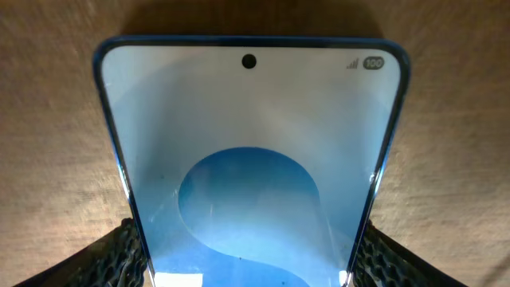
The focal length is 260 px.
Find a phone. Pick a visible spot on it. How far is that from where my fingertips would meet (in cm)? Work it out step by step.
Where the fingertips would meet: pixel (253, 235), depth ≈ 9.5 cm
Phone: pixel (252, 118), depth ≈ 6.7 cm
Ahead = object depth − fingertip depth = 6.7 − 9.5 = -2.8 cm
Right of the fingertips ≈ 0.0 cm
Down from the fingertips ≈ -4.0 cm
Distance = √(ahead² + right² + down²) = √((-2.8)² + 0.0² + (-4.0)²) = 4.9 cm
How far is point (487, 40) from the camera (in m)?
0.066
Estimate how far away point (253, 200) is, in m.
0.079
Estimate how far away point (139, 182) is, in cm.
7.7
